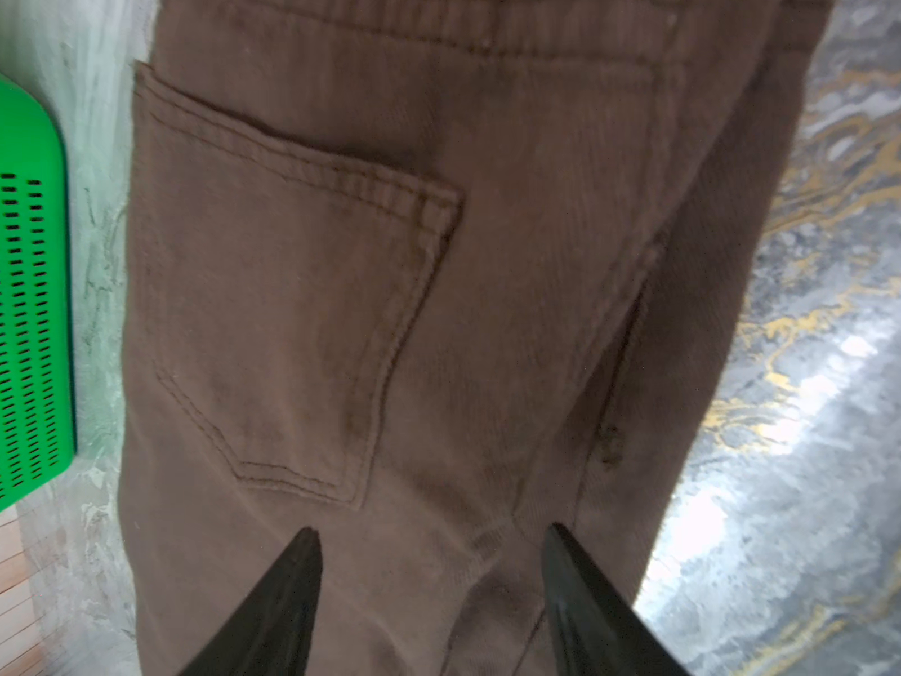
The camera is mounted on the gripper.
- Tell me: right or left, which way does the back pocket have to move to be centred across the width of the photo?
- right
- Which direction in the image, down or up, should the trousers seen at column 498, row 175 be moved toward the back pocket?
- down
- Which side of the trousers seen at column 498, row 175 are the gripper jaws on in the image, right or left?
- left
- Would the gripper's fingertips pass the back pocket on a forward move of 0.02 m? Answer yes or no.
- no
